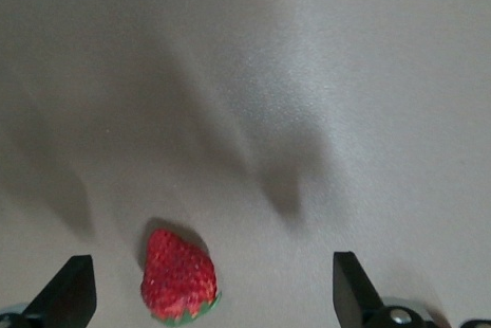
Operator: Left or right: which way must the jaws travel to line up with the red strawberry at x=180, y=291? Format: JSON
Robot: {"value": "left"}
